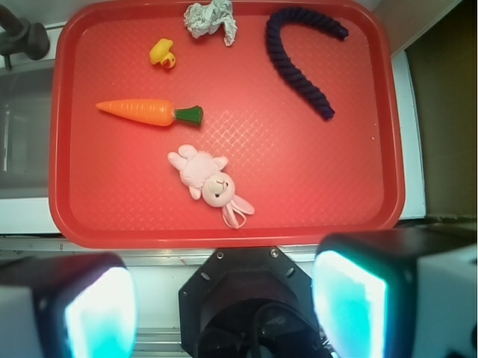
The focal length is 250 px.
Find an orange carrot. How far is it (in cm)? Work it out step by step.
Pixel: (146, 112)
Edge pixels: (95, 105), (202, 117)
Size in the image = √((202 - 95)² + (117 - 105)²) = 108 px
Physical size ≈ 12.7 cm
Depth = focal length × physical size / size in the image = 250 × 12.7 / 108 = 29.4 cm
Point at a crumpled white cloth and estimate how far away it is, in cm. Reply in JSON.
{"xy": [210, 19], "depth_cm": 26.3}
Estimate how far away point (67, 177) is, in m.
0.28
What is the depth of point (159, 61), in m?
0.28
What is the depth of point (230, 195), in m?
0.26
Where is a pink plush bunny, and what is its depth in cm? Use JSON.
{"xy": [208, 183], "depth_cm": 25.6}
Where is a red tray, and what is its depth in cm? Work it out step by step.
Pixel: (322, 179)
Edge pixels: (51, 124), (399, 124)
Size in the image = 399 - 51 = 348 px
Physical size ≈ 40.4 cm
Depth = focal length × physical size / size in the image = 250 × 40.4 / 348 = 29.0 cm
